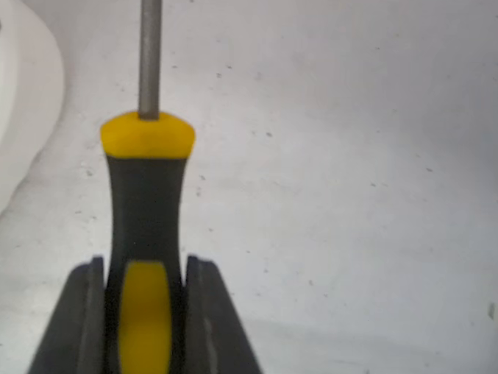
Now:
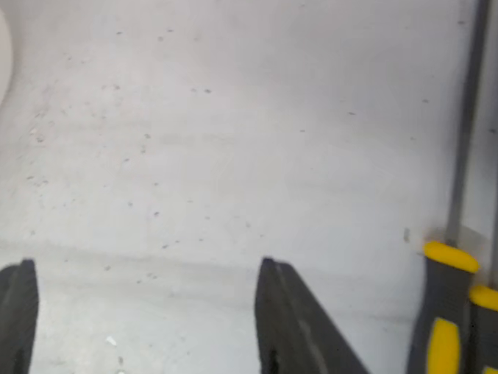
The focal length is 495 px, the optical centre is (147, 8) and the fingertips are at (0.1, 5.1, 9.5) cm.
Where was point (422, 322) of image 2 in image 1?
out of view
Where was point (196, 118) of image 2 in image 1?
[256, 163]
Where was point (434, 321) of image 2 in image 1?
out of view
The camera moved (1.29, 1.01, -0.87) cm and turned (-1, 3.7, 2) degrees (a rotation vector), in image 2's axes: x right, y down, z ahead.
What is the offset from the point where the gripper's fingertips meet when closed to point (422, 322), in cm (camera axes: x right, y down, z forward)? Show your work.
Same point in image 1: out of view, so can't triangulate
Depth ≈ 18.0 cm
Right of the camera ≈ 10.1 cm
Down from the camera ≈ 10.7 cm
From the fingertips = (right, down, depth) - fingertips = (10.1, 10.7, 18.0) - (0.1, 5.1, 9.5) = (10.0, 5.6, 8.5) cm
Between the fingers? no
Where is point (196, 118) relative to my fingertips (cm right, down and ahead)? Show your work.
Same point in image 1: (256, 163)
Lens distortion: small
With the camera's turn undone = (256, 163) rotated by (1, -3.7, -2) degrees = (228, 148)
Parallax in x = 228 - 196 = 32 px
Pixels from centre = 228 - 147 = 81 px
Depth = (focal length * move right - pixels from centre * move ahead) / parallax = (495 * 1.29 - 81 * (-0.87)) / 32 = (638.55 - (-70.47)) / 32 = 709.02 / 32 = 22.2 cm
Right of the camera ≈ 2.2 cm
Down from the camera ≈ 4.6 cm
From the fingertips = (right, down, depth) - fingertips = (2.2, 4.6, 22.2) - (0.1, 5.1, 9.5) = (2.1, -0.5, 12.7) cm
Between the fingers? no
